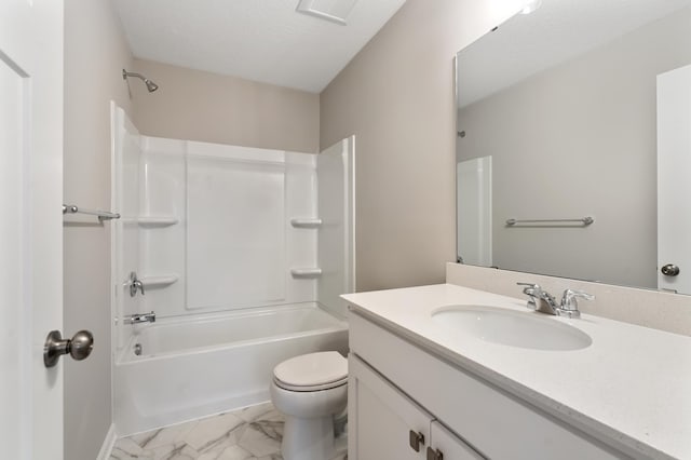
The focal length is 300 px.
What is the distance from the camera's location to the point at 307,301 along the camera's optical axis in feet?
8.97

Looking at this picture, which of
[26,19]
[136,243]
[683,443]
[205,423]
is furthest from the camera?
[136,243]

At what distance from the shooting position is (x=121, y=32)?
1854 mm

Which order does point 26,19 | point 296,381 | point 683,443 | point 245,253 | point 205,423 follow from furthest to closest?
point 245,253 > point 205,423 > point 296,381 > point 26,19 > point 683,443

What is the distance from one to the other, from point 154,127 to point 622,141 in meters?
2.76

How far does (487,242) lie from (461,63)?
32.2 inches

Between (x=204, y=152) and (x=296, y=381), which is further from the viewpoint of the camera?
(x=204, y=152)

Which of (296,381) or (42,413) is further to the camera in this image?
(296,381)

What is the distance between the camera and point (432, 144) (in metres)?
1.52

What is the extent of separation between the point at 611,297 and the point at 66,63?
6.42 feet

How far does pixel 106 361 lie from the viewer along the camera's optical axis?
1.50 metres

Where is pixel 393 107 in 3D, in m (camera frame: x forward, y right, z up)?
(1.79, 0.29, 0.74)

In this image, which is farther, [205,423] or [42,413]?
[205,423]

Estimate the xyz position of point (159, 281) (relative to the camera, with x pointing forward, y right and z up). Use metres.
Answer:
(2.19, -1.37, -0.38)

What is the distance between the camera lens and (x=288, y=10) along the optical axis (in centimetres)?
171

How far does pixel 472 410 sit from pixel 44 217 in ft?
3.03

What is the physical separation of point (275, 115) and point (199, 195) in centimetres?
101

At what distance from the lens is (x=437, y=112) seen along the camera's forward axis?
148 centimetres

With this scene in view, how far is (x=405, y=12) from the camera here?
168 cm

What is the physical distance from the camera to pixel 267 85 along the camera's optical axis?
8.75 feet

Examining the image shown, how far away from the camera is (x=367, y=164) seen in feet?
6.70

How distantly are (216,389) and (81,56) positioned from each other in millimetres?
1806

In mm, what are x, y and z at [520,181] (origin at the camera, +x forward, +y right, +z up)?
(1149, 679, 186)
